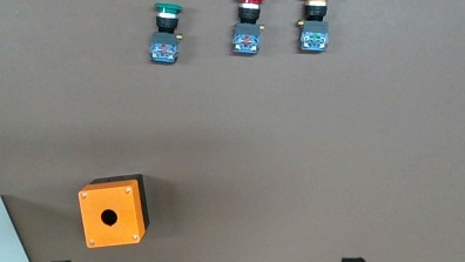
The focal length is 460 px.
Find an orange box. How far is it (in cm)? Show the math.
Location: (113, 202)
Opposite edges: (81, 216), (146, 207)
Apparent size = sqrt((146 - 81)^2 + (216 - 207)^2) = 66 px
Real size ≈ 8.5 cm
Distance from the camera = focal length * real size / apparent size = 460 * 8.5 / 66 = 59.2 cm
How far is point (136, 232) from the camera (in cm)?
59.5
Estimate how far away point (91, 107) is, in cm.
64.2
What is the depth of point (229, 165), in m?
0.65
